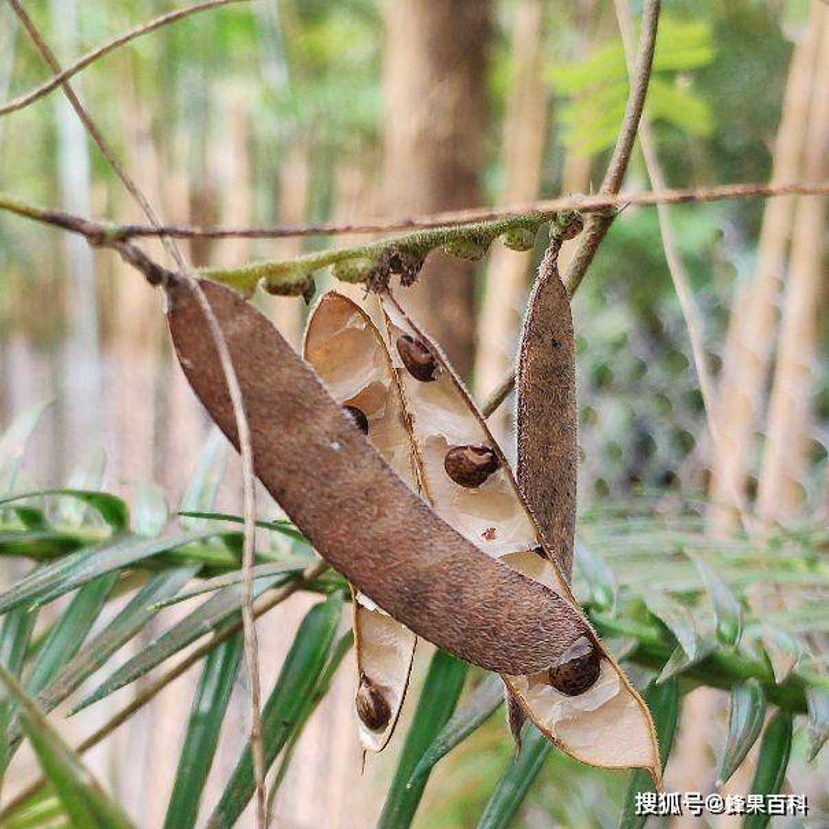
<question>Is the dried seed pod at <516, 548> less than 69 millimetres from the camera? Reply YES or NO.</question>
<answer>NO</answer>
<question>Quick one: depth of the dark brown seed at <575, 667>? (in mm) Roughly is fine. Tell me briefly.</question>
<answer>Its depth is about 129 millimetres.</answer>
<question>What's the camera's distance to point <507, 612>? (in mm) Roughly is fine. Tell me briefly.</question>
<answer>The depth is 120 millimetres.</answer>
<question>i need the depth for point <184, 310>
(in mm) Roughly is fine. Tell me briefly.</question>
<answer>115 millimetres.</answer>
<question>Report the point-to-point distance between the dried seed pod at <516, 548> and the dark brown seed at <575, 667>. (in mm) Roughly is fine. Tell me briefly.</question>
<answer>~12 millimetres</answer>
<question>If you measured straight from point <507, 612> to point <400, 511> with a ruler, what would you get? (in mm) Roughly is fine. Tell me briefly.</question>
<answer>I get 13 millimetres.</answer>
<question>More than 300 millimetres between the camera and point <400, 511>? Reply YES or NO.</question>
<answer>NO</answer>
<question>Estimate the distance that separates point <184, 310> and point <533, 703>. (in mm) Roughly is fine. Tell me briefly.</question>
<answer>Looks like 49 millimetres.</answer>
